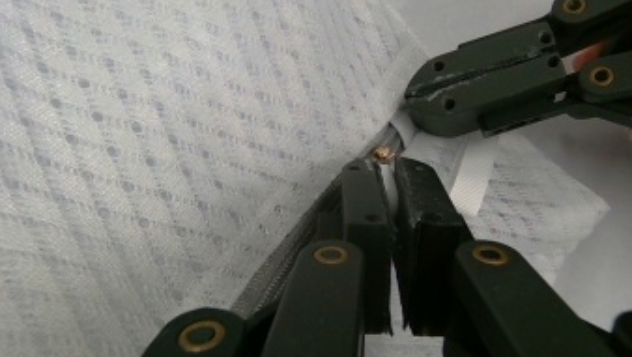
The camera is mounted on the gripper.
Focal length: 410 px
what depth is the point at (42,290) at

7.8 centimetres

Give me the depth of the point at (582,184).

15.7 centimetres

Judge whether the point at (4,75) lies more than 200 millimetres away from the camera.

no

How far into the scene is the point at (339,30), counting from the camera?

12.1 centimetres

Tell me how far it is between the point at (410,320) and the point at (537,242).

8.4 centimetres

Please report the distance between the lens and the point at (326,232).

8.8 centimetres

